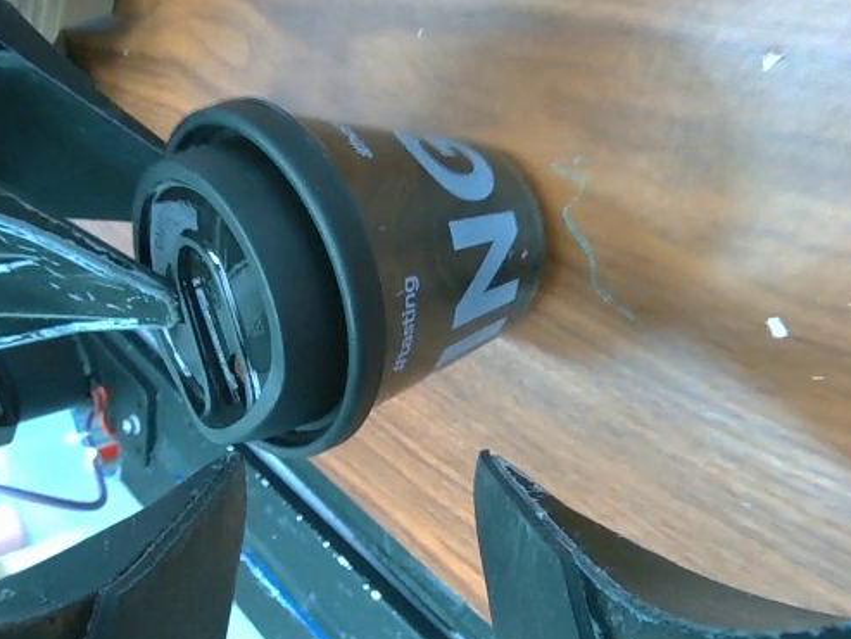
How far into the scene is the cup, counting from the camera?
13.9 centimeters
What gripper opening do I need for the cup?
10.7 centimeters
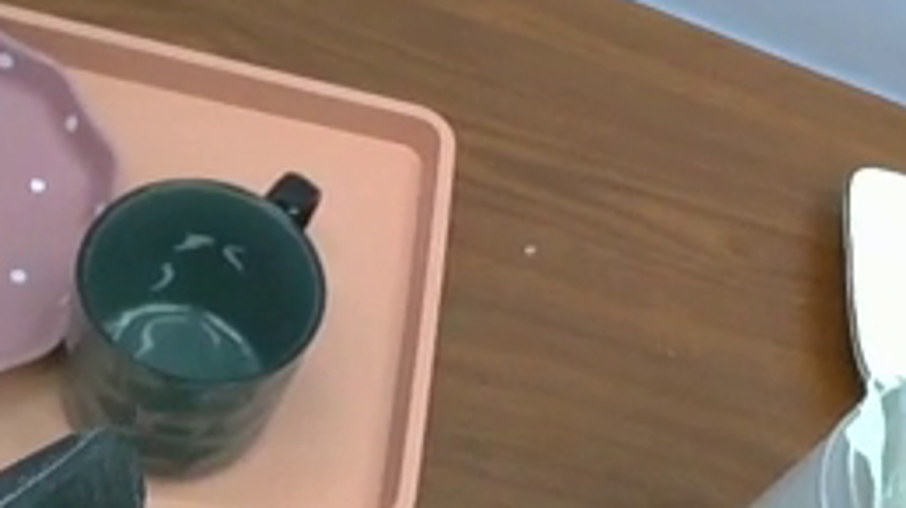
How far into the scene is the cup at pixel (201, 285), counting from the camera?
53.6 centimeters
